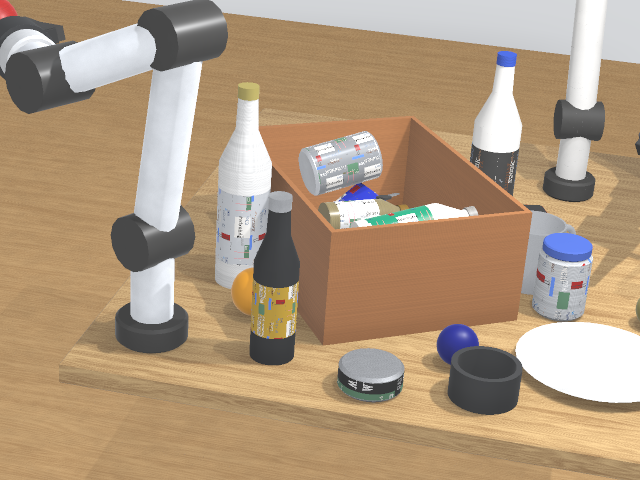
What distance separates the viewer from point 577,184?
7.644 feet

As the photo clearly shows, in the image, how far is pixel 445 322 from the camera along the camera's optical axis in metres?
1.881

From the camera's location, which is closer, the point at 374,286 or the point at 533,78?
the point at 374,286

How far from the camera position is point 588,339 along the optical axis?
1.872m

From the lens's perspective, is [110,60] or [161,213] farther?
[161,213]

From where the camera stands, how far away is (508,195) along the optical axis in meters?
1.906

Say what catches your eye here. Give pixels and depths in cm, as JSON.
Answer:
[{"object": "can", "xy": [370, 375], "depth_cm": 168.9}]

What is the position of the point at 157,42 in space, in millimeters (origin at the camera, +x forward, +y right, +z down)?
(1576, -192, -233)

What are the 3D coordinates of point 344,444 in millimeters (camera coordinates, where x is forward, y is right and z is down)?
(3227, 59, 494)

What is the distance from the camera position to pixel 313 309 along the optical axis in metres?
1.844

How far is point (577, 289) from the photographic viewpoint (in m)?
1.908

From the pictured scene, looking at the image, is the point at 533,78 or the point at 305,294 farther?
the point at 533,78

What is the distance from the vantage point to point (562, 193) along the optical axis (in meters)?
2.338

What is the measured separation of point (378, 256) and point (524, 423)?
298 mm

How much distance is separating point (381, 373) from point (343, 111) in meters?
3.793

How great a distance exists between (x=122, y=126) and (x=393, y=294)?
342.2 centimetres

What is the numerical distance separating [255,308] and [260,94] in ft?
12.710

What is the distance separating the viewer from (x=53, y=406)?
10.814 ft
